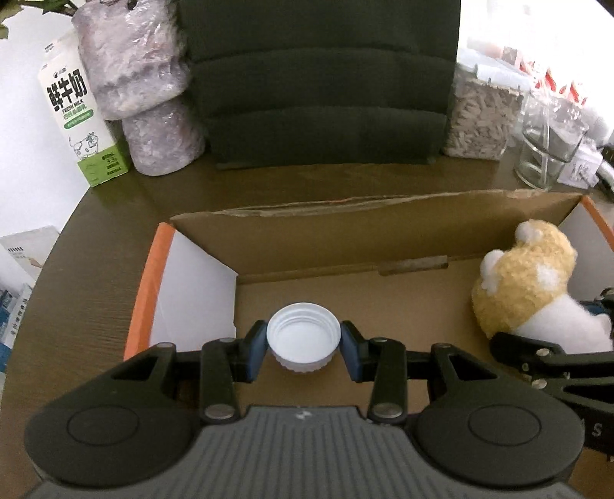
> From the camera's point of view, how much farther is the point at (x=451, y=81) than the point at (x=284, y=379)?
5.1 cm
> Measure how far the point at (x=99, y=231) and the point at (x=215, y=124) are from each other.
18.1 cm
> How far from the point at (x=451, y=81) is the point at (x=219, y=208)?
26.6 cm
